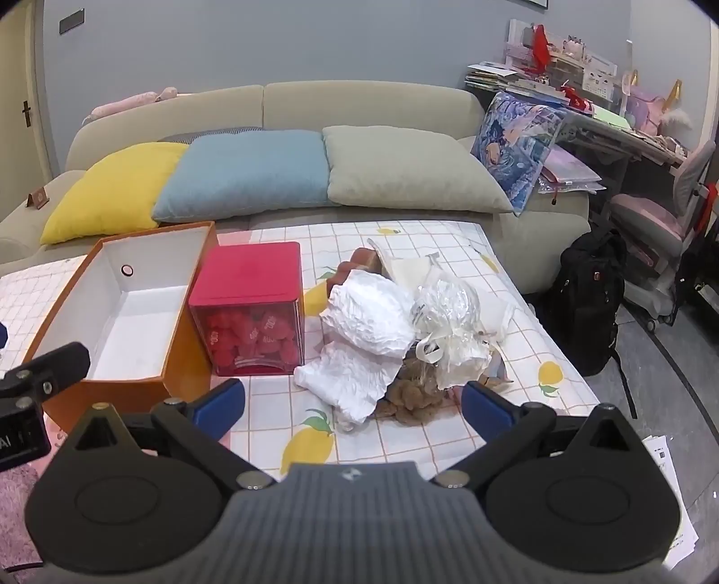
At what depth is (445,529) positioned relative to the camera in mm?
42

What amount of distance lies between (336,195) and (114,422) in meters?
0.682

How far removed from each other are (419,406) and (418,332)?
0.255 ft

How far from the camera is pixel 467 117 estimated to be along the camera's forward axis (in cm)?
127.5

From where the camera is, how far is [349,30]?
3.688 feet

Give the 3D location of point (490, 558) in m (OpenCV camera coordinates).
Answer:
(0.019, 0.037, 0.035)

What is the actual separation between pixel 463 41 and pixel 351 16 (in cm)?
55.3

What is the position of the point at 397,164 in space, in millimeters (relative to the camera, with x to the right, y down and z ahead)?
(98, -319, 728)

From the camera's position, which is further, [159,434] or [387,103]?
[387,103]

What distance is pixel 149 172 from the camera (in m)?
0.712

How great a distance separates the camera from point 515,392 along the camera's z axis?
382 mm

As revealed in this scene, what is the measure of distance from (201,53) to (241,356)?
1.465 m

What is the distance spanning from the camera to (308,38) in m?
1.125

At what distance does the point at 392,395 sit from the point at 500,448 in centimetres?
28.3

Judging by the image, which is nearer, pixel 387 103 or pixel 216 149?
pixel 216 149

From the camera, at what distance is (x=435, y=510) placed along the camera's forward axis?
47mm

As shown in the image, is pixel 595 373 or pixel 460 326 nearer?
pixel 460 326

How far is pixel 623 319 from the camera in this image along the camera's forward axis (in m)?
1.086

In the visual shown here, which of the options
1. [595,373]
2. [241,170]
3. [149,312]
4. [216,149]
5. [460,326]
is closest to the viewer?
[460,326]

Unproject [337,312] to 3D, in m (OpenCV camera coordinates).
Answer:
(-0.020, 0.011, 0.383)

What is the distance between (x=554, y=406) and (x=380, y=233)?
461 mm

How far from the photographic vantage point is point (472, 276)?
56.9 cm

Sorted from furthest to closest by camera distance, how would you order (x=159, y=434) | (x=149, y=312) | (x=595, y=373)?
(x=595, y=373), (x=149, y=312), (x=159, y=434)
